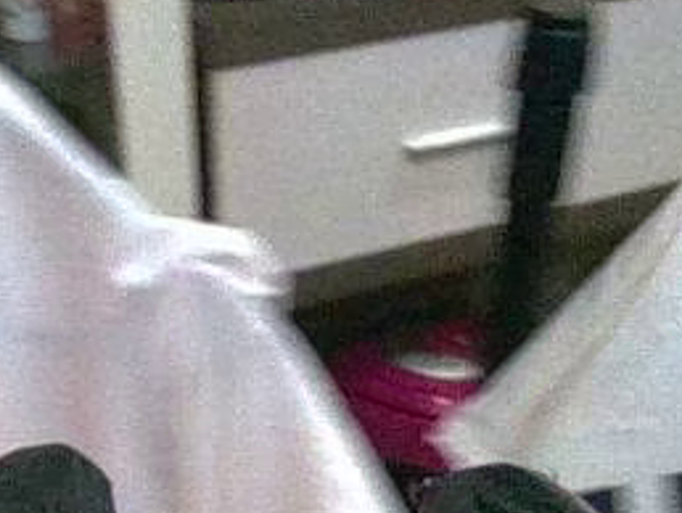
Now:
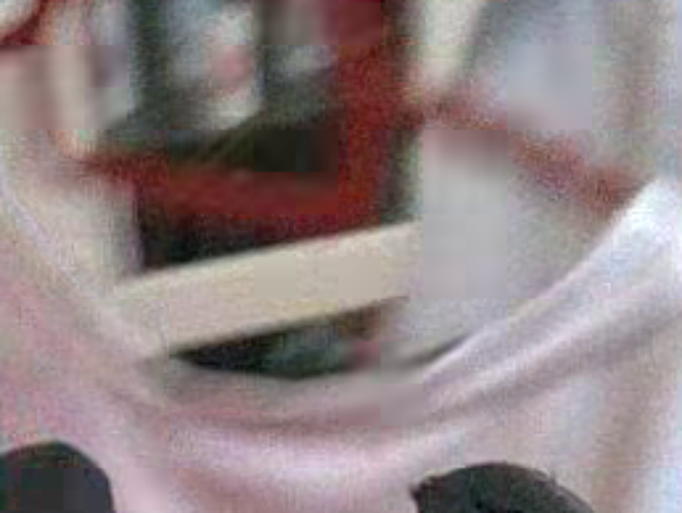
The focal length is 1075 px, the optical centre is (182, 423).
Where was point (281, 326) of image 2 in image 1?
hidden
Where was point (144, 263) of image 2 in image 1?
out of view
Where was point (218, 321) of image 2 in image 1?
out of view
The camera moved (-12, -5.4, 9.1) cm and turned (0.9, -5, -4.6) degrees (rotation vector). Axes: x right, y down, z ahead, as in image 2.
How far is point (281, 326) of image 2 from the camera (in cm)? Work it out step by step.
Same point in image 1: hidden, so can't triangulate
Depth ≈ 95.4 cm
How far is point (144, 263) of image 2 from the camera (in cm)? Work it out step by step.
Same point in image 1: out of view, so can't triangulate
Depth ≈ 87.8 cm
